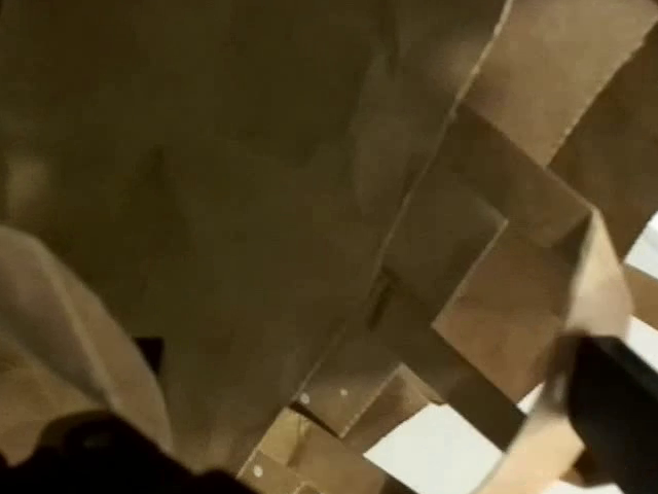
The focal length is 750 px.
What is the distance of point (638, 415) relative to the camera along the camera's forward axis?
0.466ft

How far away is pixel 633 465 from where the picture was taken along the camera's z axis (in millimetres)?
143

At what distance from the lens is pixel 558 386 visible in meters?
0.170

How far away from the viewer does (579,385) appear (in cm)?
16.5
